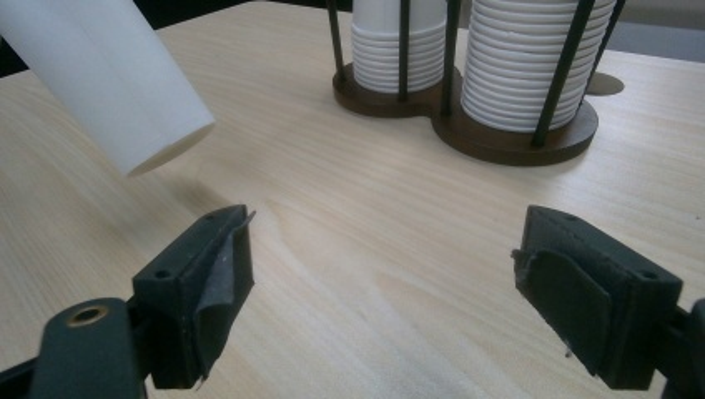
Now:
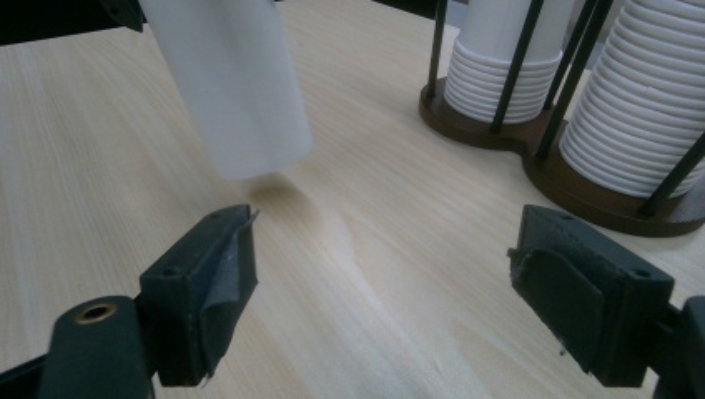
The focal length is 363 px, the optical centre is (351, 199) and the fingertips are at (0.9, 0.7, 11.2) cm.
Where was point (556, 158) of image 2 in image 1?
[458, 113]
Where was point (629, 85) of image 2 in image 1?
[496, 34]
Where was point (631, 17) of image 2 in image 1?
out of view
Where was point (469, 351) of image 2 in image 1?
[391, 294]
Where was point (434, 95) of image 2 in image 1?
[345, 79]
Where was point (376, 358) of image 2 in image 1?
[306, 319]
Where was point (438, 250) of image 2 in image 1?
[358, 214]
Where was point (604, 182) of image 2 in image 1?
[498, 124]
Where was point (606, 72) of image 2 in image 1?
[477, 27]
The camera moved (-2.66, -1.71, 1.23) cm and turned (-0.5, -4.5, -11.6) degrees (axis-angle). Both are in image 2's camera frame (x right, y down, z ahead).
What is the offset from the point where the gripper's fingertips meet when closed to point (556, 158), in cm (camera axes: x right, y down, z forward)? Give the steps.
In image 1: (458, 113)
Lens distortion: small
Corrected for the turn = (458, 113) rotated by (0.5, 4.5, 11.6) degrees = (506, 134)
Disparity in x = 506 - 556 = -50 px
Pixels from centre = 506 - 351 = 155 px
Depth = (focal length * move right - pixels from centre * move ahead) / disparity = (363 * (-2.66) - 155 * 1.23) / (-50) = (-965.58 - 190.65) / (-50) = -1156.23 / (-50) = 23.1 cm
Right of the camera = (x - centre x) * depth / focal length = (556 - 351) * 23.1 / 363 = 13.0 cm
Down from the camera = (y - centre y) * depth / focal length = (158 - 199) * 23.1 / 363 = -2.6 cm
Offset = (right, down, depth) - fingertips = (13.0, -2.6, 23.1) - (0.9, 0.7, 11.2) = (12.1, -3.3, 11.9) cm
Would the fingertips close on that exact spot? no
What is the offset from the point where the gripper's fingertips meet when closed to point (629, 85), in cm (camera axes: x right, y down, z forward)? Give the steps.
In image 1: (496, 34)
Lens distortion: small
Corrected for the turn = (496, 34) rotated by (0.5, 4.5, 11.6) degrees = (563, 61)
Disparity in x = 563 - 629 = -66 px
Pixels from centre = 563 - 351 = 212 px
Depth = (focal length * move right - pixels from centre * move ahead) / disparity = (363 * (-2.66) - 212 * 1.23) / (-66) = (-965.58 - 260.76) / (-66) = -1226.34 / (-66) = 18.6 cm
Right of the camera ~ 14.4 cm
Down from the camera ~ -5.9 cm
Offset = (right, down, depth) - fingertips = (14.4, -5.9, 18.6) - (0.9, 0.7, 11.2) = (13.5, -6.6, 7.4) cm
Would the fingertips close on that exact spot? no
